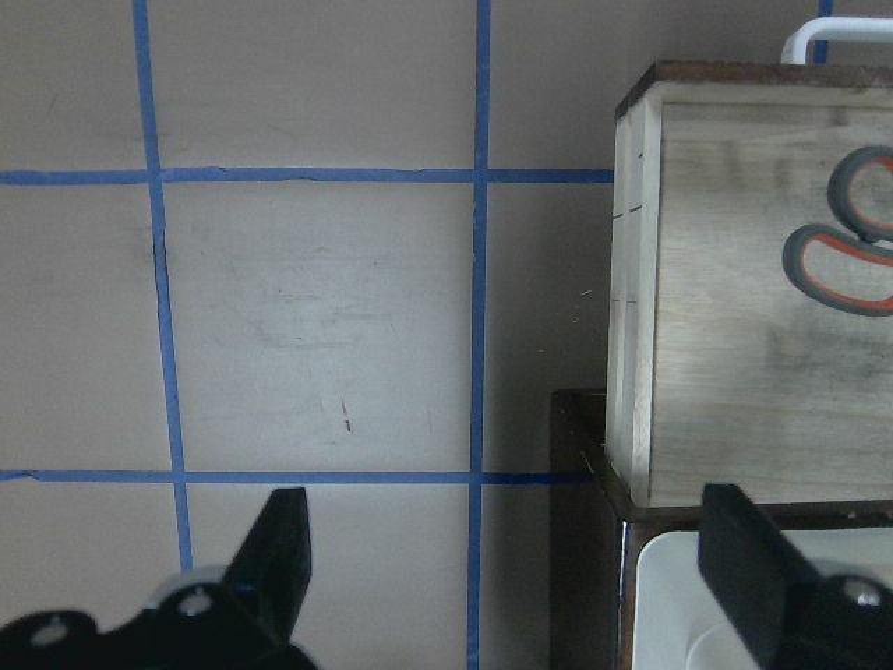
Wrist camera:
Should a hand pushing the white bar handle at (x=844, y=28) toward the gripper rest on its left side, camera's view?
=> no
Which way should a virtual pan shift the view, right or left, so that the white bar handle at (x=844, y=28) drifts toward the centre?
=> right
